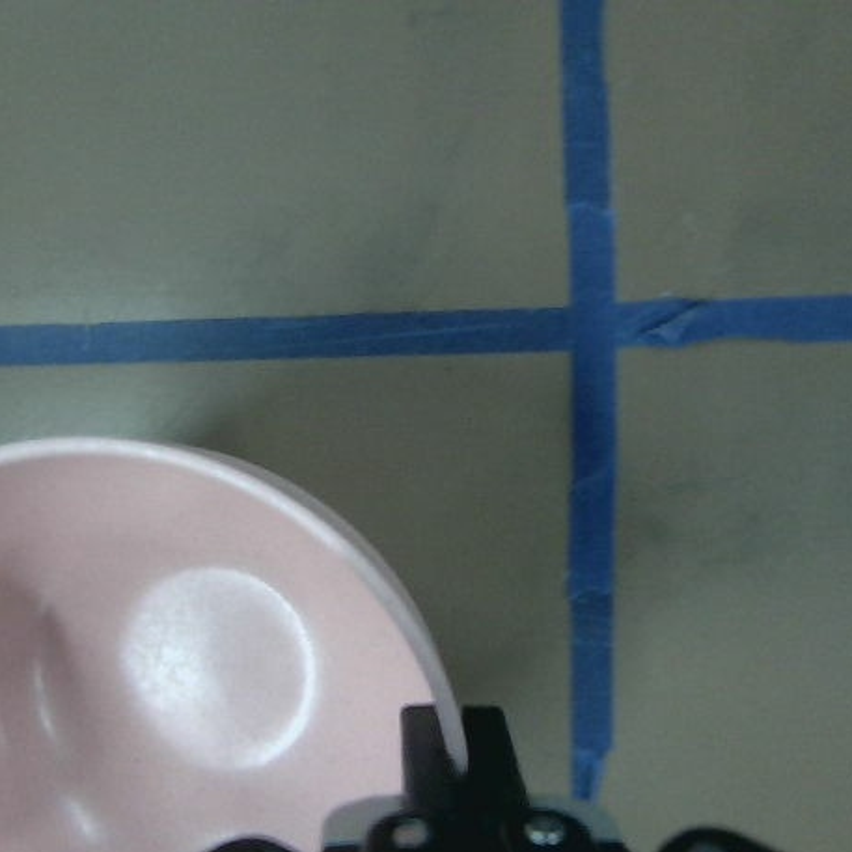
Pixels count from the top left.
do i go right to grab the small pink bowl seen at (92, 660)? no
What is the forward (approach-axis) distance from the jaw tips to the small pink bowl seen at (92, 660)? 2.5 cm
